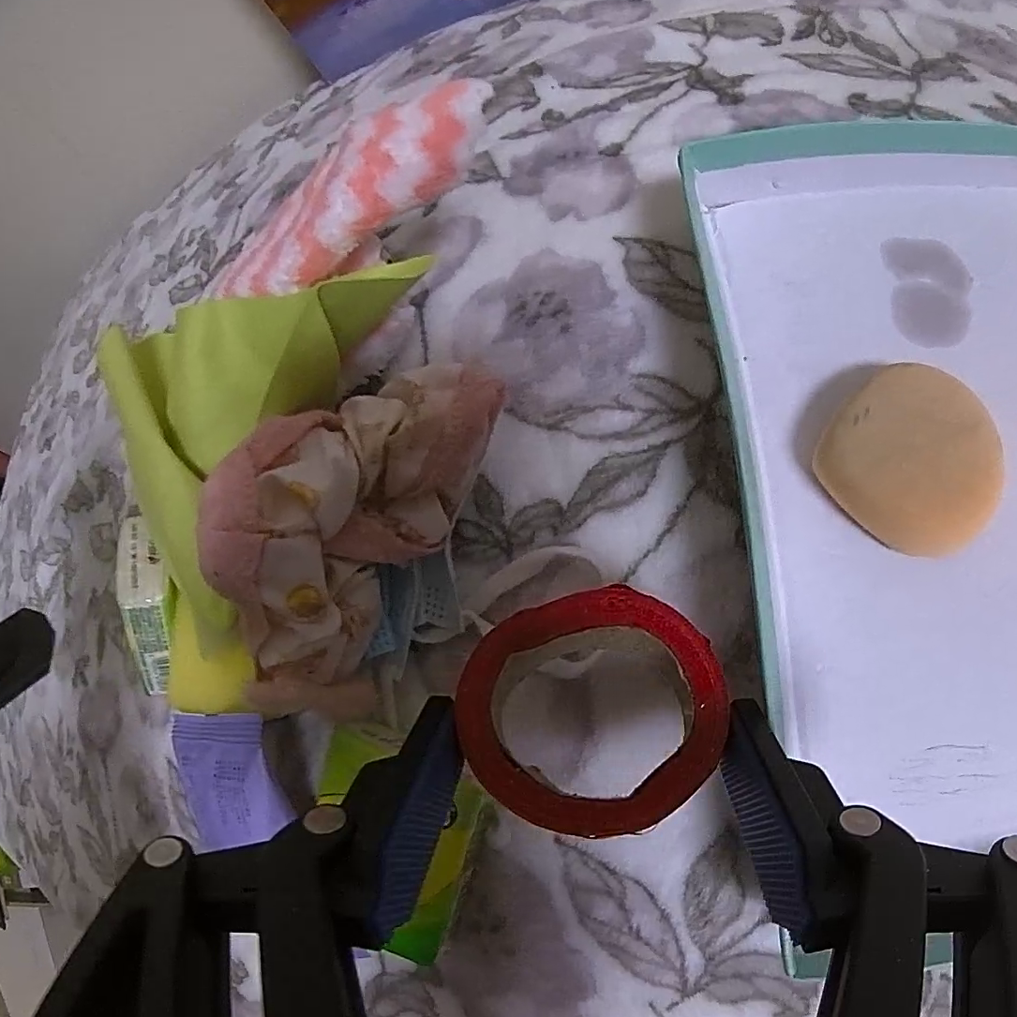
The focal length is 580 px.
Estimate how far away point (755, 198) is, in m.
0.16
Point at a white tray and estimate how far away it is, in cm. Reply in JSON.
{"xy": [962, 672], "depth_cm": 11.9}
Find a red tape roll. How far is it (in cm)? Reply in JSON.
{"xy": [686, 770], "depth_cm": 10.6}
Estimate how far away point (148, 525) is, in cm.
14.7
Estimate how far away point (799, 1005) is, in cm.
11.2
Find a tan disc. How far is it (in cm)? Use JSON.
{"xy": [910, 452], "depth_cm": 11.9}
